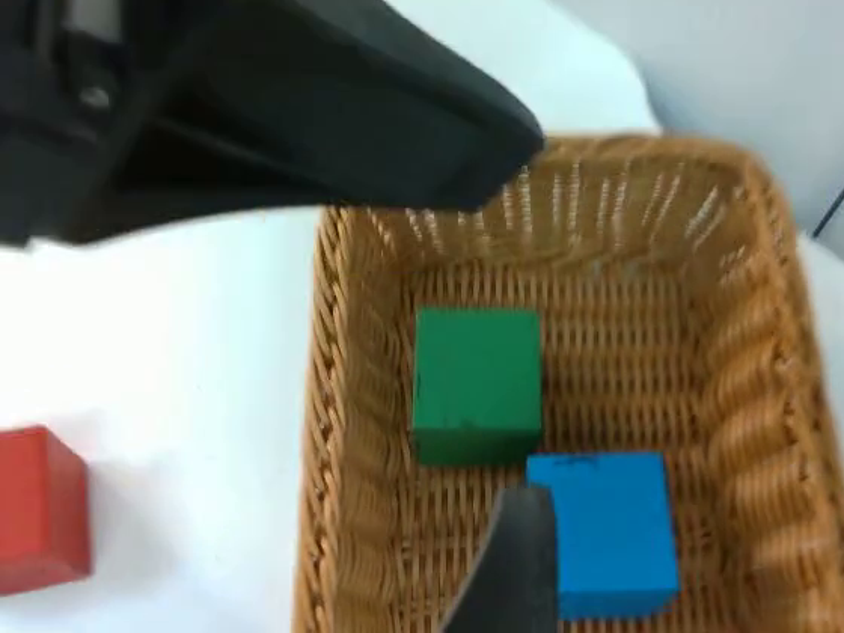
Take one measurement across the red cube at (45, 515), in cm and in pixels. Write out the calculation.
Real span ~ 6.6 cm
Edge pixels: (45, 428), (45, 587)
Span in pixels = 587 - 428 = 159 px
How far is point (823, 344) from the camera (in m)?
0.432
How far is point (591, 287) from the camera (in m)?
0.430
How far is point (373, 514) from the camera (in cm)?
35.9
